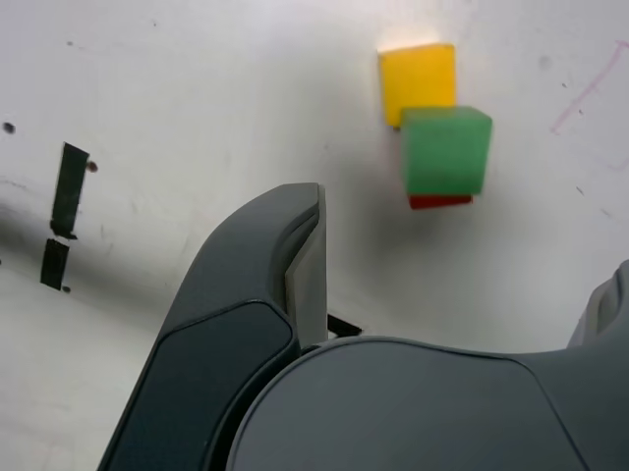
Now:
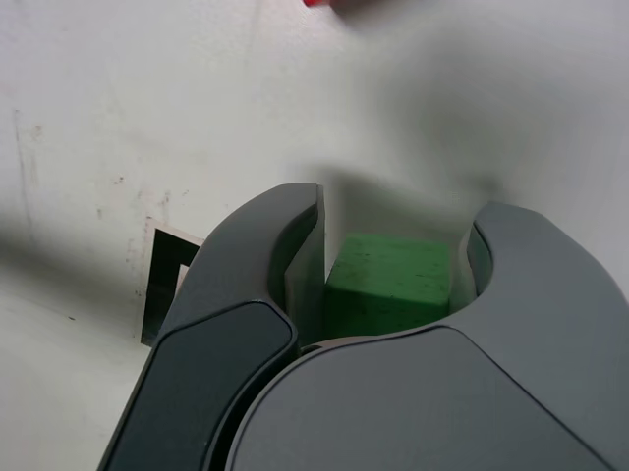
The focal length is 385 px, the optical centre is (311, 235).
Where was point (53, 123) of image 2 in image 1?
[223, 217]
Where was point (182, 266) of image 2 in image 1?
hidden
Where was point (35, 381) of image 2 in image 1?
[112, 390]
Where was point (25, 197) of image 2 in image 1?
[176, 257]
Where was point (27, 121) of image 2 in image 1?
[204, 214]
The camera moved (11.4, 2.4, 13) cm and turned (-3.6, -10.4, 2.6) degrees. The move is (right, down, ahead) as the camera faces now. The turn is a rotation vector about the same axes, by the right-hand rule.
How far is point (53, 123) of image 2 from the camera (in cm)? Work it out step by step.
Match in image 1: (223, 217)
Lens distortion: small
Without the rotation = (223, 217) rotated by (3.6, 10.4, -2.6) degrees = (293, 196)
Parallax in x = 293 - 53 = 240 px
Pixels from centre = 293 - 311 = -18 px
Depth = (focal length * move right - pixels from centre * move ahead) / parallax = (385 * 11.4 - (-18) * 13) / 240 = (4389 - (-234)) / 240 = 4623 / 240 = 19.3 cm
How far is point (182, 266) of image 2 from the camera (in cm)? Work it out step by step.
Match in image 1: hidden, so can't triangulate
Depth ~ 22.8 cm
